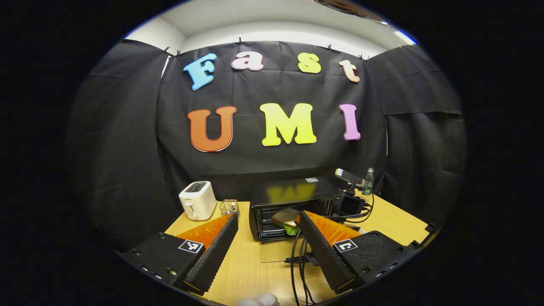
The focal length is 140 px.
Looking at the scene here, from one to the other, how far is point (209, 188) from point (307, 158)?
1.849ft

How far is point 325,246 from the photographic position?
0.228 feet

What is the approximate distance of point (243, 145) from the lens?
0.730 m

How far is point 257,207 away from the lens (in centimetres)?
35.7

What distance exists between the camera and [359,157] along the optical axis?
2.643 feet

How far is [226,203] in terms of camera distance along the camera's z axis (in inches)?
24.14

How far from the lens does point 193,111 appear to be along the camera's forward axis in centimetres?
68.5

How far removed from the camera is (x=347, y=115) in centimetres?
76.0

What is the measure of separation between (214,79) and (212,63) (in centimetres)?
16.8

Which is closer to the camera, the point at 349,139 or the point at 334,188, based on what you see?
the point at 334,188

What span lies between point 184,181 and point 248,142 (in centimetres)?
50.6

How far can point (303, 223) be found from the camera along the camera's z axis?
12.7 centimetres

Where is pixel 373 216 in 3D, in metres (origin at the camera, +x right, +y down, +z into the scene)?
(0.459, 0.305, 0.409)

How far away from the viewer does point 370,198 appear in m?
0.531

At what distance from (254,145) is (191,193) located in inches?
16.79

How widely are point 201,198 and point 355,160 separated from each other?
3.114 feet

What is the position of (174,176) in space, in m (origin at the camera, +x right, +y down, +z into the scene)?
(-0.613, 0.144, 0.702)

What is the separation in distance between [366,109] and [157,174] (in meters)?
1.503

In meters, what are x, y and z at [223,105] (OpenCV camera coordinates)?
(-0.276, -0.339, 0.712)

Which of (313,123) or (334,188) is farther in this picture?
(313,123)
